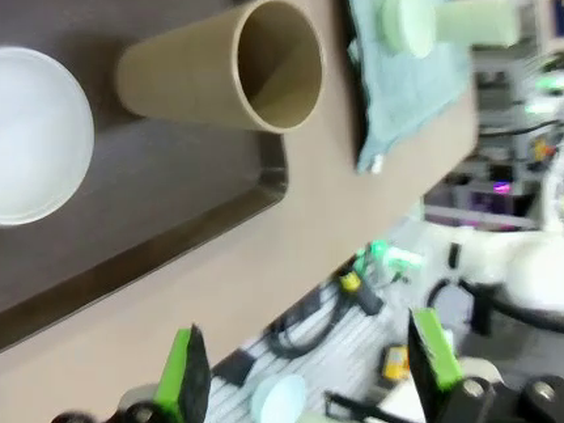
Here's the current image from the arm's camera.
Please work out how wide the tan tumbler is. (Unit: mm) A rough figure will do.
81
What's the z-distance of the tan tumbler from the camera in mm? A rough figure will do.
290
